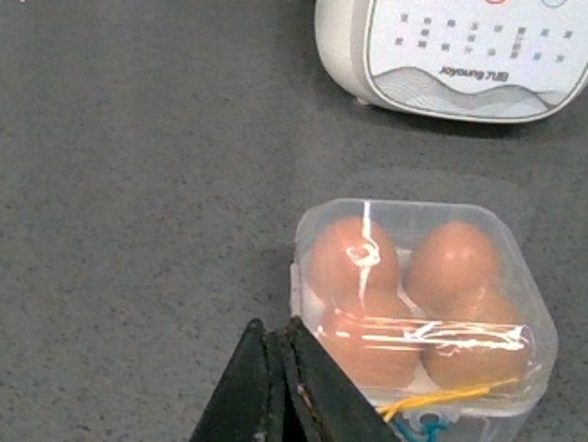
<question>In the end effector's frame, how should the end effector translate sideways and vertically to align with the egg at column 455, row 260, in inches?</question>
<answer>right: 4.1 inches; down: 4.5 inches</answer>
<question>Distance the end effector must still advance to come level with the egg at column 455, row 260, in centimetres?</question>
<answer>18.3 centimetres</answer>
